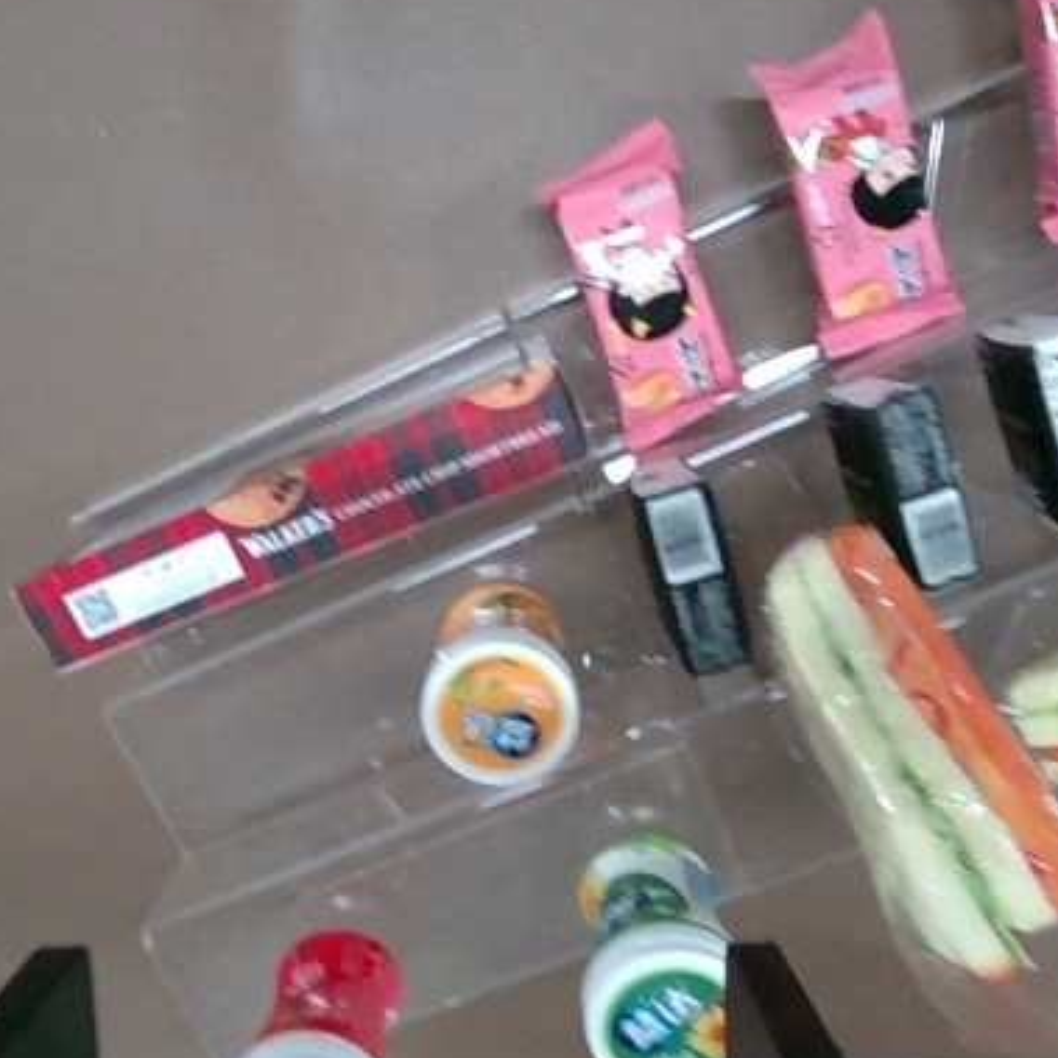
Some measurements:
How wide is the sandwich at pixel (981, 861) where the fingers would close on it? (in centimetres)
6 cm

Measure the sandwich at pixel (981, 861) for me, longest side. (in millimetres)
138 mm

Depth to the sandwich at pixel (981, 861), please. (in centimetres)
31 cm

